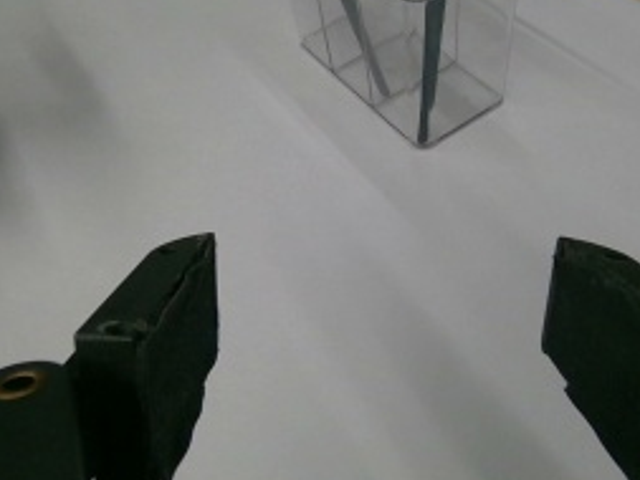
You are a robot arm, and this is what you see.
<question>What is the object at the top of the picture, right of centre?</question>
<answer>A clear plastic holder</answer>
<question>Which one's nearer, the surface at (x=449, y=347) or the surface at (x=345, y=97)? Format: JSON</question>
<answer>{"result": "surface at (x=449, y=347)"}</answer>
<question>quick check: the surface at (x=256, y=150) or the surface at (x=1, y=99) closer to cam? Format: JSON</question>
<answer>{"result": "surface at (x=256, y=150)"}</answer>
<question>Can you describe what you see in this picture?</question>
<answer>Two dark gripper fingers reach over a plain white surface, with a clear divided container holding slim dark items near the top edge.</answer>
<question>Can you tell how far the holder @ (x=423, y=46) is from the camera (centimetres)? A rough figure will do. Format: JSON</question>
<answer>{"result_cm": 23}</answer>
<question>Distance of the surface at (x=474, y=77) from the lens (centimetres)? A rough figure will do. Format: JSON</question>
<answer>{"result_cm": 27}</answer>
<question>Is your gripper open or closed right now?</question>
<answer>My gripper is open.</answer>
